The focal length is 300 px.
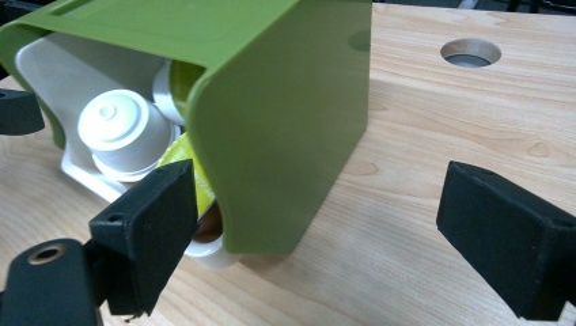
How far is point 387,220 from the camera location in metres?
0.180

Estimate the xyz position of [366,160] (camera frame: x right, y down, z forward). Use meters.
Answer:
(0.057, -0.002, 0.213)

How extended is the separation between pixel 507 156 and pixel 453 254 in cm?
8.5

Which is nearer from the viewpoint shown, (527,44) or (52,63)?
(52,63)

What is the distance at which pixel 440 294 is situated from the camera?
0.150 meters

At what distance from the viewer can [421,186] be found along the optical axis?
19.1 centimetres

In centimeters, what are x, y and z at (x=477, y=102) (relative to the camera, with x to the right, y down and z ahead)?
(15.0, -4.8, 23.1)

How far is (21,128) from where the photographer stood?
0.143m

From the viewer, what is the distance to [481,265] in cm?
7.8

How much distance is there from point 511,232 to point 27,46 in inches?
8.33

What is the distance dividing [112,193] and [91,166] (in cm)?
2.9

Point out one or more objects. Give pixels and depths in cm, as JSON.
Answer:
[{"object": "white capsule", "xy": [124, 129], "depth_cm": 15.0}]

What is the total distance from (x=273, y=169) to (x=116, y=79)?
12.4cm

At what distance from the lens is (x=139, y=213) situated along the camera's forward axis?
0.063m

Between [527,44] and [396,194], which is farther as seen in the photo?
[527,44]

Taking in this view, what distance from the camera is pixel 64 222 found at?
224mm

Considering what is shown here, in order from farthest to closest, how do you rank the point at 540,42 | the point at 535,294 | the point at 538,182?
the point at 540,42
the point at 538,182
the point at 535,294

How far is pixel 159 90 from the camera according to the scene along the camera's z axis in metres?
0.160
